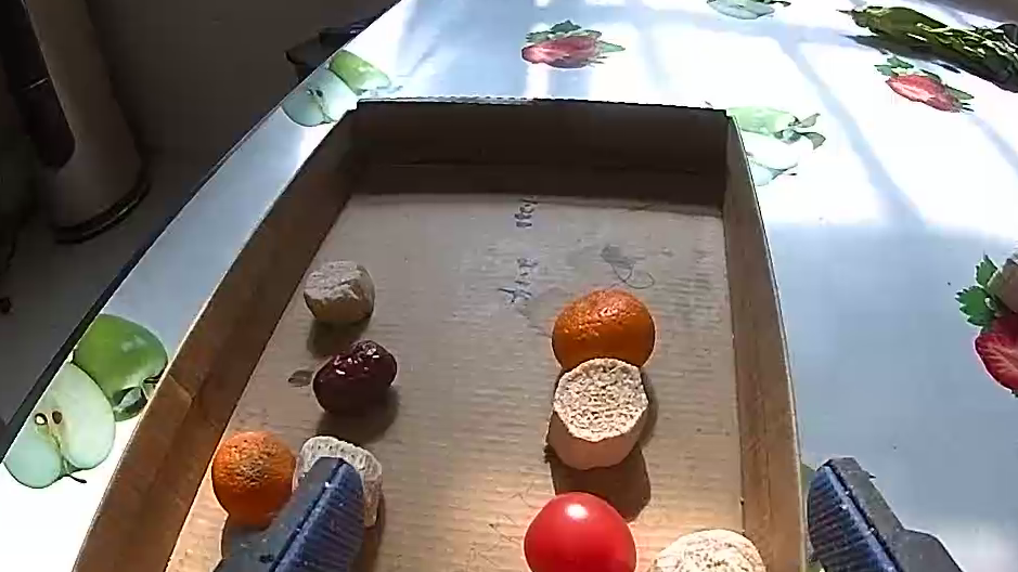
which direction does the red date have to move sideways to be centered in the pic?
Right.
With the red date as the reference, is the tangerine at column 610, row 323 to its left or right in the image?
Right.
